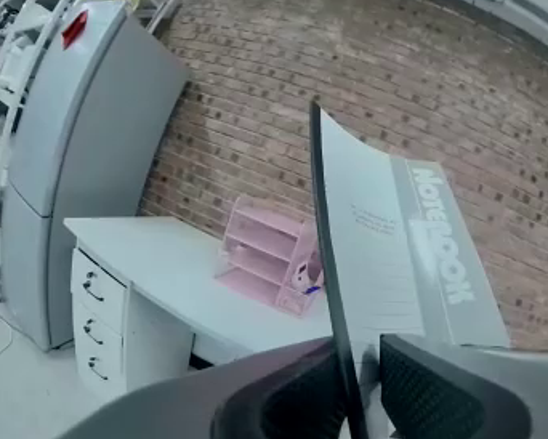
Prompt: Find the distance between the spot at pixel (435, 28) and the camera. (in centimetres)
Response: 85.6 cm

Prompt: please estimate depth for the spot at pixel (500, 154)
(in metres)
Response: 0.777 m

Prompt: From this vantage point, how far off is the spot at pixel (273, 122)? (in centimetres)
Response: 113.3 cm

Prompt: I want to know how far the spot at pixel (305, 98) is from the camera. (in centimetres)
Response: 108.1 cm

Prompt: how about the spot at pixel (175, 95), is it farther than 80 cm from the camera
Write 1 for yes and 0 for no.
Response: 1

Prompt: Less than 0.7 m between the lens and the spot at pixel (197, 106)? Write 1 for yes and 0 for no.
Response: 0

